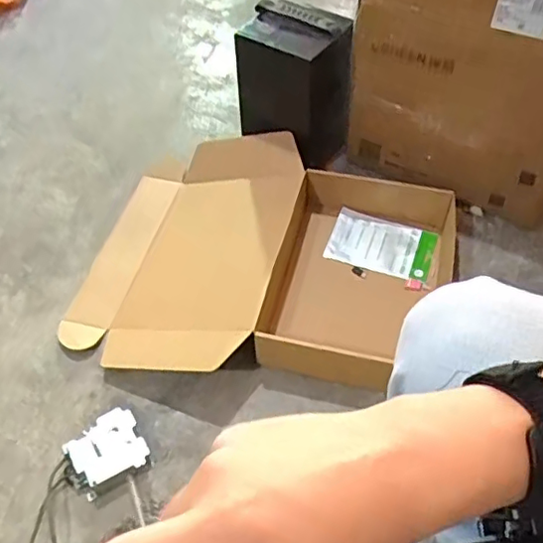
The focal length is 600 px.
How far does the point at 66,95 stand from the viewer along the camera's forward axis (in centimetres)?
133.5

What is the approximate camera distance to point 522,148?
1.093 m

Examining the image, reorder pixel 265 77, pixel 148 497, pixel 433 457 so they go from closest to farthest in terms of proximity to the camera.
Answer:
1. pixel 433 457
2. pixel 148 497
3. pixel 265 77

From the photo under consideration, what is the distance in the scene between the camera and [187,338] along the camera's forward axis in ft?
2.944

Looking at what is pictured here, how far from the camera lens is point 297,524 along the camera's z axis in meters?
0.207

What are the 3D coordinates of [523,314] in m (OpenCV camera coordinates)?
(0.144, 0.024, 0.346)

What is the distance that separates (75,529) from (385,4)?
855 millimetres

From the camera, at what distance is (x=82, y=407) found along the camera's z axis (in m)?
0.891

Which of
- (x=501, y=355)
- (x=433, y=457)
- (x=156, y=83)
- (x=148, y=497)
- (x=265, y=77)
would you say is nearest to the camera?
(x=433, y=457)

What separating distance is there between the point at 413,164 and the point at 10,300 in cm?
79.5

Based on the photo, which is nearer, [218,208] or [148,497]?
[148,497]

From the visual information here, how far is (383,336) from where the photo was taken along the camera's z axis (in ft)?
3.215

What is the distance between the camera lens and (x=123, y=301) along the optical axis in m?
1.030

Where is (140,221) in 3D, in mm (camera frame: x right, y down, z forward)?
(-241, -91, 1101)

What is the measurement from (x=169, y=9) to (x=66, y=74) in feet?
1.134

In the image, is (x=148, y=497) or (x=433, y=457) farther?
(x=148, y=497)

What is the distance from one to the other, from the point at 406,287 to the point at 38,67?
995 mm

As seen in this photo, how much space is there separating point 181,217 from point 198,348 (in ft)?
1.029

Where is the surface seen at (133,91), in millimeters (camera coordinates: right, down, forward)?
(-312, -406, 1352)

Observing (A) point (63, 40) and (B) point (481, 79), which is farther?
(A) point (63, 40)

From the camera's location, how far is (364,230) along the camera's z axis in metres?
1.110

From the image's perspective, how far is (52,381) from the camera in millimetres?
910

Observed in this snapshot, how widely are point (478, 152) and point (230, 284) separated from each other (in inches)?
21.15
